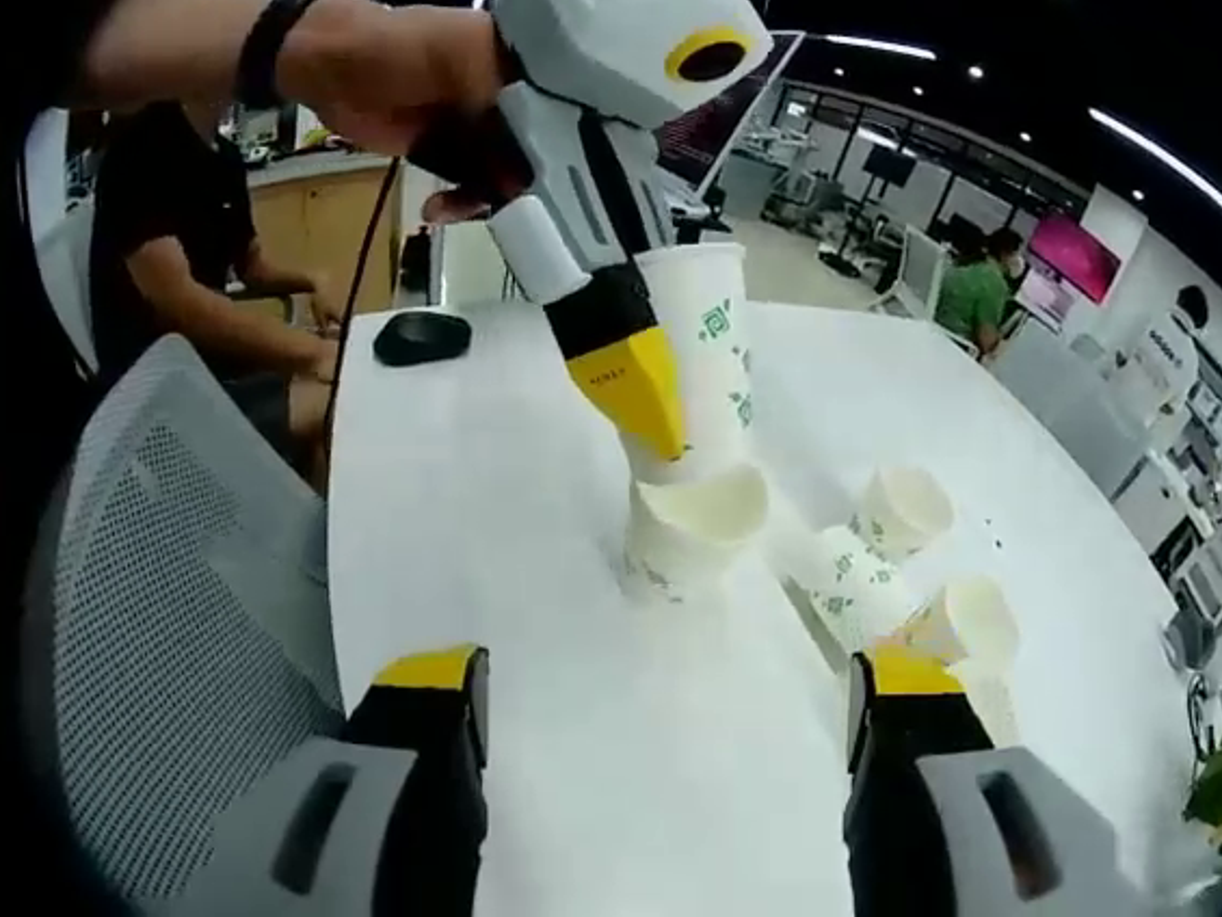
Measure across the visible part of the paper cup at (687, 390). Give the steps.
Real size ≈ 8.4 cm
Edges: (687, 247), (687, 481)
Size in the image = 481 - 247 = 234 px
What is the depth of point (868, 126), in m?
4.250
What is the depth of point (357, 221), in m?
1.217
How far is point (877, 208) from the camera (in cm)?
419.2
